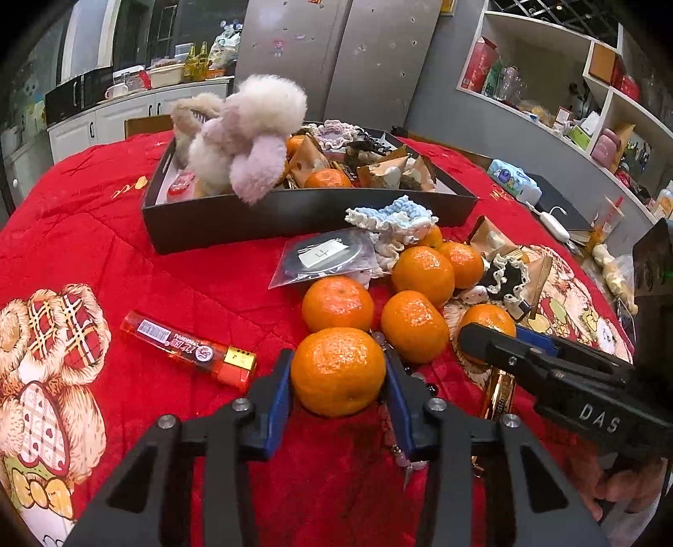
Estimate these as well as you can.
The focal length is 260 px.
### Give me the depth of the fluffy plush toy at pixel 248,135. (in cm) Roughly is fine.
roughly 13 cm

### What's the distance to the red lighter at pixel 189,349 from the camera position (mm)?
roughly 105 mm

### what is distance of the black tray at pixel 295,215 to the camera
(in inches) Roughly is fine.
roughly 7 in

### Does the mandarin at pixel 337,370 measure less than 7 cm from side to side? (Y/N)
Y

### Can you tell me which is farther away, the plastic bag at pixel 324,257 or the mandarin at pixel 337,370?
the plastic bag

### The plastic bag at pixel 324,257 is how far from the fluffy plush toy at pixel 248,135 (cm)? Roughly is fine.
roughly 9 cm

